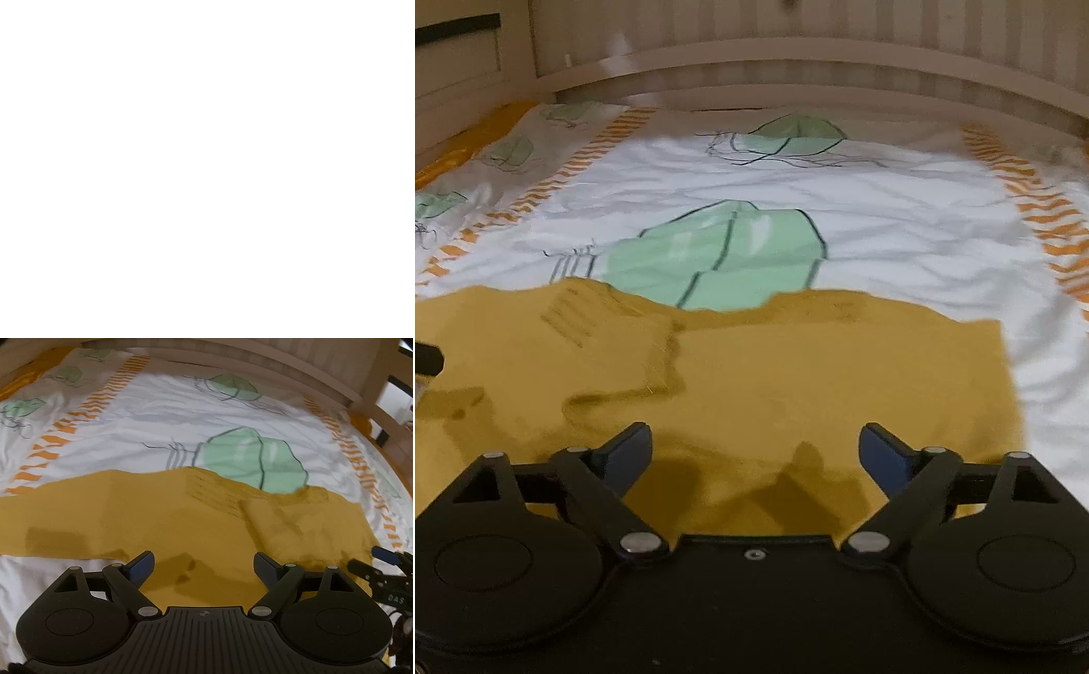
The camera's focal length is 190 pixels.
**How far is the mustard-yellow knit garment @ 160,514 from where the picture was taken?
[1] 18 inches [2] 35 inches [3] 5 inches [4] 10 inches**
4

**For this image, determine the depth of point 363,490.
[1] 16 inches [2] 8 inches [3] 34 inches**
1

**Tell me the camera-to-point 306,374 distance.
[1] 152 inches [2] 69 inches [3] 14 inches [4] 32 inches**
4

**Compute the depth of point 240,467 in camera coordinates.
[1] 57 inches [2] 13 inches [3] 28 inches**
2

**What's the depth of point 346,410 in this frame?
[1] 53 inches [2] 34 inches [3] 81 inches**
2

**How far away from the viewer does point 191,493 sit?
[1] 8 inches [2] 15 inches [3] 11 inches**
3

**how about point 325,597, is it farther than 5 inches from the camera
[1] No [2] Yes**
1

